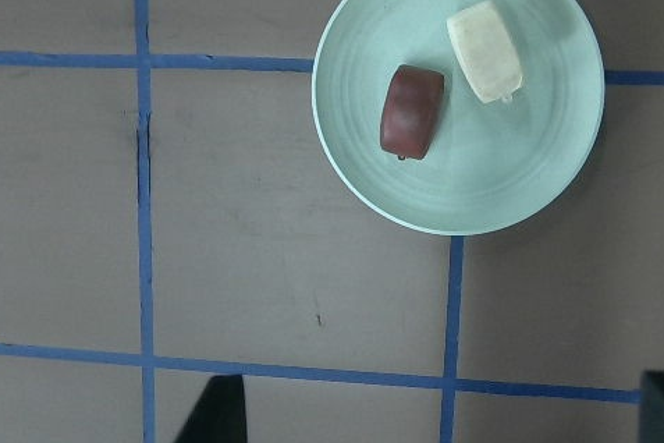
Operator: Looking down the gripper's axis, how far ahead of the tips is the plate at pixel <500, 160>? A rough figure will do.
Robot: About 31 cm.
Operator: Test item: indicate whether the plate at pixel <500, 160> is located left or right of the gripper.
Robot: Right.
